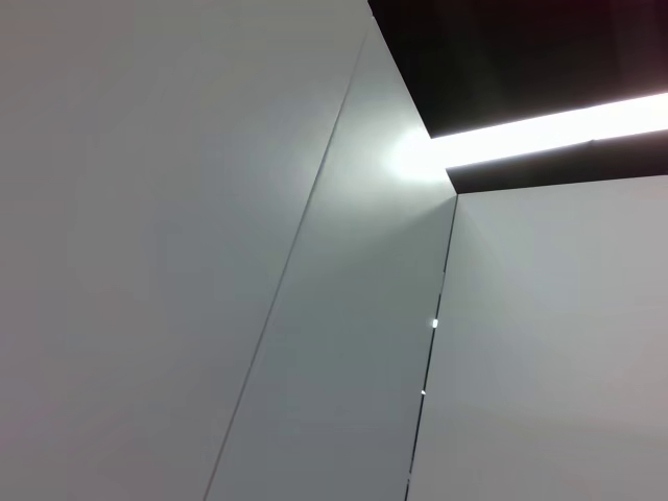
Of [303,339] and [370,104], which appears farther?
[370,104]

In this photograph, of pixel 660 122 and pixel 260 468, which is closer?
pixel 260 468

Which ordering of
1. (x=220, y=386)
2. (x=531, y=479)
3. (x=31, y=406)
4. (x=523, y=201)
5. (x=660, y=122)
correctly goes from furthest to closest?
(x=660, y=122) > (x=523, y=201) > (x=531, y=479) > (x=220, y=386) > (x=31, y=406)

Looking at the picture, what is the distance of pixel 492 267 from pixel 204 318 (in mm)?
667

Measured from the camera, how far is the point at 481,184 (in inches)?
120.72

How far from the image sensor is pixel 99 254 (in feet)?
1.498

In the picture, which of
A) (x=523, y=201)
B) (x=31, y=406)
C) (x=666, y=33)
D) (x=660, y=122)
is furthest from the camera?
(x=660, y=122)

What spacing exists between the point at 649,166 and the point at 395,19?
1206 millimetres

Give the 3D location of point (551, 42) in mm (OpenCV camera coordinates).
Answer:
(741, -698, 2121)

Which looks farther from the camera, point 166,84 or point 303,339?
point 303,339

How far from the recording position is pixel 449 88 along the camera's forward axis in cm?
246.0

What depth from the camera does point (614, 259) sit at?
98.5 centimetres

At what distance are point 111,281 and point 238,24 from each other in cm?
30.0

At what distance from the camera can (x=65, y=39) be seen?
1.458ft

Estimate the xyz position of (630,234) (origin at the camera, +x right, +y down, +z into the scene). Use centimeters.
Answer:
(47.2, -2.9, 99.7)

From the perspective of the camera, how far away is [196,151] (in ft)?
1.823

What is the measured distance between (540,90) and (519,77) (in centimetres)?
10.0

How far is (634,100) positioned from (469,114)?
1.952ft

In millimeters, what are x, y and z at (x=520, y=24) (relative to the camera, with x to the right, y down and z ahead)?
(629, -747, 2093)

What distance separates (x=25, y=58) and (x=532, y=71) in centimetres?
212.6

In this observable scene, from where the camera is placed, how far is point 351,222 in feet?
2.673

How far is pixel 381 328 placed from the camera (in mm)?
876

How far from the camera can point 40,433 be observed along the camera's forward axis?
0.404 meters
